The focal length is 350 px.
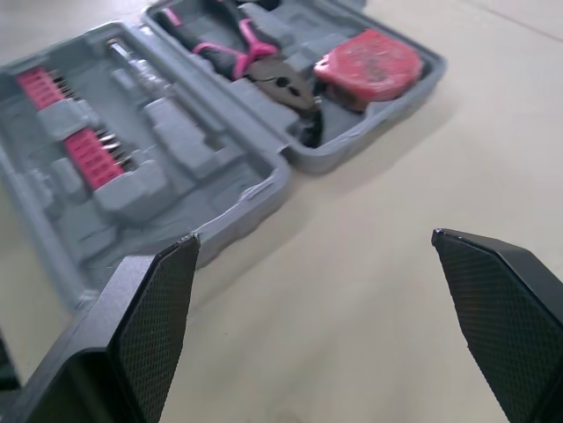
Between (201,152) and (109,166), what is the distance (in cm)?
4.9

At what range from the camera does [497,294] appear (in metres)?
0.07

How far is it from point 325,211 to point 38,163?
0.17 m

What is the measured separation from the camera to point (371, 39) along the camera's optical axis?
23.3 cm

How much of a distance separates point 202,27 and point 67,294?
0.722ft

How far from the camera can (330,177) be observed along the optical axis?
0.648 feet

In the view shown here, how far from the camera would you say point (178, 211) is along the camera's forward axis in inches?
6.93

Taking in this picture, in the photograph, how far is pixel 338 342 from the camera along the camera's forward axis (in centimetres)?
14.6

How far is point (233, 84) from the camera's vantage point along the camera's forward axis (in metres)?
0.22

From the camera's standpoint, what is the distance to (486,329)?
0.257 feet

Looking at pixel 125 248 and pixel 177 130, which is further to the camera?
pixel 177 130

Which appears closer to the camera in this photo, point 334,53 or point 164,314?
point 164,314

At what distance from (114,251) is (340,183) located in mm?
122

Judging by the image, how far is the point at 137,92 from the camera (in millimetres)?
226

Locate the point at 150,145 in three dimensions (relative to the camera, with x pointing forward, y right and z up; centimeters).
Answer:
(20.1, -7.8, 3.7)

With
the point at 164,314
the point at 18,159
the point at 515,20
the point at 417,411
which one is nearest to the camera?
the point at 164,314

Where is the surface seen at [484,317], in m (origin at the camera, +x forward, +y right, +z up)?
(0.078, 0.045, -0.024)

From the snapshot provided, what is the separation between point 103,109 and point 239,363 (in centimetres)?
18.0

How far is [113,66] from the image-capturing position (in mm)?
247

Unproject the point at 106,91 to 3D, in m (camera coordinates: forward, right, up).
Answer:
(0.233, -0.121, 0.080)

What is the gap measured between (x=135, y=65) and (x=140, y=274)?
21.6 cm

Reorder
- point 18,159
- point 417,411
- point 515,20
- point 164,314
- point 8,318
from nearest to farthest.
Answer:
point 164,314 → point 417,411 → point 8,318 → point 18,159 → point 515,20

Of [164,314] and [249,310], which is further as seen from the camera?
[249,310]
